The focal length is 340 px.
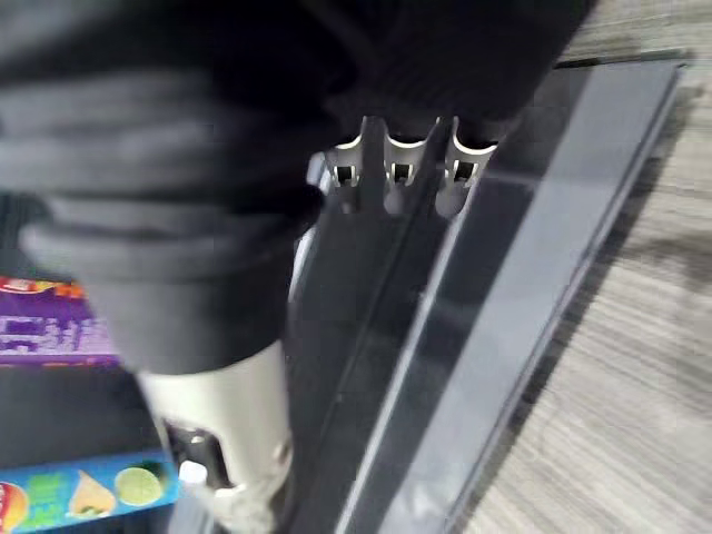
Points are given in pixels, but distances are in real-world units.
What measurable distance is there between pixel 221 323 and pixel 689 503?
0.631m

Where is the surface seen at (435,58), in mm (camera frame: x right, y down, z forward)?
(16, -41, 62)

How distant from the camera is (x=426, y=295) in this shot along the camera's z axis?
638 millimetres

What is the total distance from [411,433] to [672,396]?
383mm

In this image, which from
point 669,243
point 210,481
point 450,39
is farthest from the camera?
point 669,243

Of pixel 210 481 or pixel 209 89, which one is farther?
pixel 210 481

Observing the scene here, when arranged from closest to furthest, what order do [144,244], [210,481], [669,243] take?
[144,244], [210,481], [669,243]

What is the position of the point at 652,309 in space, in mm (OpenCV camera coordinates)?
(436, 43, 475)

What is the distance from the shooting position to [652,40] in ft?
1.660

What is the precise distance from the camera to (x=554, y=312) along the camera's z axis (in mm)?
477

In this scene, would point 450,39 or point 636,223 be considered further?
point 636,223

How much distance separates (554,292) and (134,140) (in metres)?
0.531

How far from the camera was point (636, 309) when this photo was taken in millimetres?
488

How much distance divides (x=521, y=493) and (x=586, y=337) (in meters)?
0.278

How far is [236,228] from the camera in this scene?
0.074 metres

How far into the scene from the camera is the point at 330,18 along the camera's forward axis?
0.181ft

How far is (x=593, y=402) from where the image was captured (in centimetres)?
50.8

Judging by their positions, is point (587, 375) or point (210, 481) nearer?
point (210, 481)

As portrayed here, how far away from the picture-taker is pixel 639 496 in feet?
1.480

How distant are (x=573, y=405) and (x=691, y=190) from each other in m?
0.350

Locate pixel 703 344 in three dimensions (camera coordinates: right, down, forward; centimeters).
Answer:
(46.6, 8.5, 43.0)

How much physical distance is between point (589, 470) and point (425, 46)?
64.7 centimetres

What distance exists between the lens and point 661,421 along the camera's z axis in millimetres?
449
